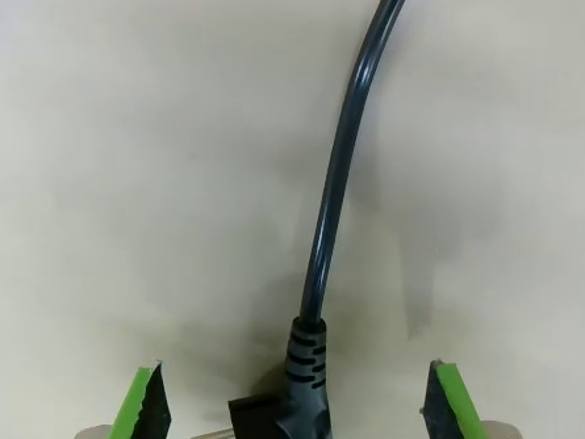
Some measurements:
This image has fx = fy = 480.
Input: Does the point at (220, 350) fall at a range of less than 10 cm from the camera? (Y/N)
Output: N.
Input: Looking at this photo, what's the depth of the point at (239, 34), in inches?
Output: Approx. 6 in.
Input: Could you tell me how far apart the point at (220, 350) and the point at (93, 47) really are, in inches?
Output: Approx. 5 in.
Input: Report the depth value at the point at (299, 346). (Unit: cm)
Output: Approx. 15 cm.
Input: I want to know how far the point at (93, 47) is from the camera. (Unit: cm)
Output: Approx. 15 cm.
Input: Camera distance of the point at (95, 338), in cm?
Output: Approx. 18 cm.
